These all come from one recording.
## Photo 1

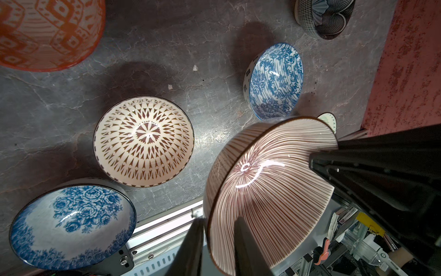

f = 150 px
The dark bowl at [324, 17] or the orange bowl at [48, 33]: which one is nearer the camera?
It's the orange bowl.

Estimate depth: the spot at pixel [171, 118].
Roughly 225 millimetres from the viewpoint.

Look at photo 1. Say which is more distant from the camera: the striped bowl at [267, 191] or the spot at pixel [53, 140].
I'd go with the spot at pixel [53, 140].

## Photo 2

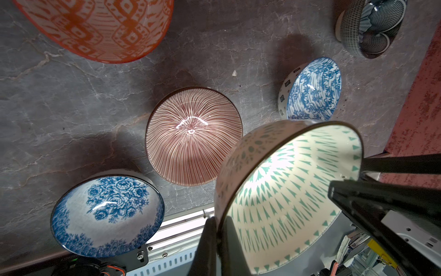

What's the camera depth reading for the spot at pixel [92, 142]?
Looks like 204 millimetres.

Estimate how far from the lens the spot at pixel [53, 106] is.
That's 178 millimetres.

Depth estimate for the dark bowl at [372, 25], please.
Estimated at 289 millimetres.

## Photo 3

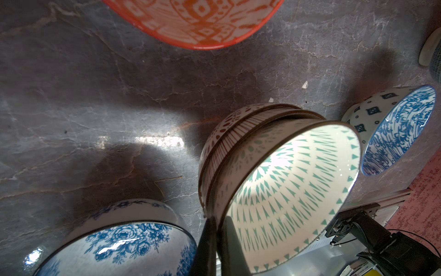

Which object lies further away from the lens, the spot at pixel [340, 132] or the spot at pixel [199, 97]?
The spot at pixel [199, 97] is farther.

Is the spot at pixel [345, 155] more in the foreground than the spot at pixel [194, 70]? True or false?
true

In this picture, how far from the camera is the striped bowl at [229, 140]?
Depth: 96 millimetres.

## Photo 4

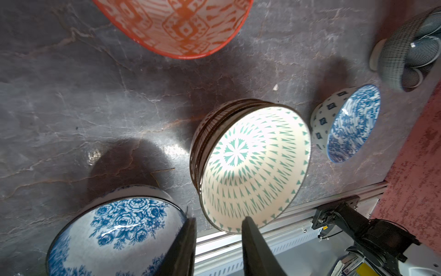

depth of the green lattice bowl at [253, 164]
Roughly 191 millimetres.

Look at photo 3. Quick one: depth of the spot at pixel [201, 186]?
110 millimetres from the camera.

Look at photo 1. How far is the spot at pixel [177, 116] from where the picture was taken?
About 211 millimetres.

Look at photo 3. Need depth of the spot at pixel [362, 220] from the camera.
I'd estimate 388 millimetres.

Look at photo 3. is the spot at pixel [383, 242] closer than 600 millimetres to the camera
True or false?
true

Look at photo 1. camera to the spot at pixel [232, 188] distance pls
The camera is 143 millimetres from the spot at pixel [232, 188].

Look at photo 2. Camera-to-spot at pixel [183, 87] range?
Somewhere near 223 millimetres.

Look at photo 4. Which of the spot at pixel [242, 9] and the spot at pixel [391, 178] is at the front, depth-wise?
the spot at pixel [242, 9]

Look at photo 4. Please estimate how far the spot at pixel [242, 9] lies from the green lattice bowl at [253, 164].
Somewhere around 144 millimetres.

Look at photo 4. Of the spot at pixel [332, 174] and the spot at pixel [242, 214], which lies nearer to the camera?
I'd say the spot at pixel [242, 214].

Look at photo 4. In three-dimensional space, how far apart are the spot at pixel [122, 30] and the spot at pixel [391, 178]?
Around 871 millimetres.

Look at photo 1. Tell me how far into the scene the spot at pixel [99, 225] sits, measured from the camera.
Estimated at 234 millimetres.

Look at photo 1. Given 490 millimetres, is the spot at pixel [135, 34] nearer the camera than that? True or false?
true

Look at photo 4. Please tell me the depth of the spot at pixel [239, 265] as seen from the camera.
Estimated at 348 millimetres.

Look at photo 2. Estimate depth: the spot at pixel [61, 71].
171 millimetres or so.

